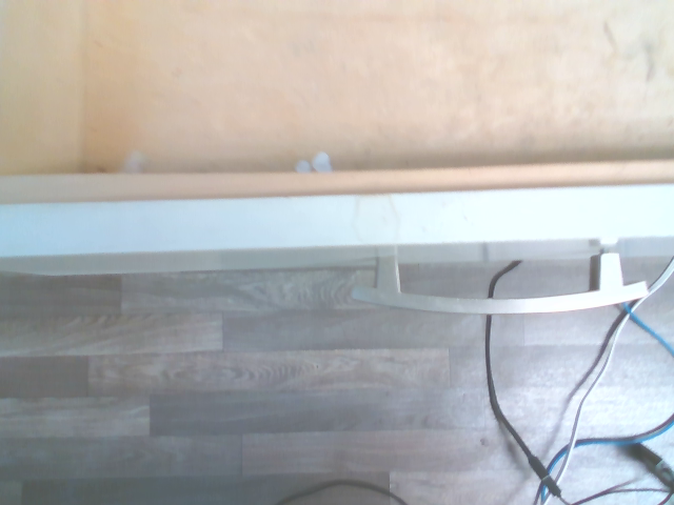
Q: How far away does the point at (387,481) sit from the point where this was shot in m? A rough figure will do. Answer in a sentence.
A: From the lens, the point at (387,481) is about 1.03 metres away.
Q: Ranking the point at (589,55) and the point at (314,356) by distance from the camera, which comes out farther? Answer in a sentence.
A: Of the point at (589,55) and the point at (314,356), the one with the larger depth is the point at (314,356).
Q: Judge whether the point at (629,382) lies more than 2 metres away from the camera.
A: No
Q: Measure the straight-line distance from the point at (40,420) to the point at (439,293). (Unit: m) A rough figure will do. Answer in a sentence.
A: The actual distance between the point at (40,420) and the point at (439,293) is close to 0.68 metres.
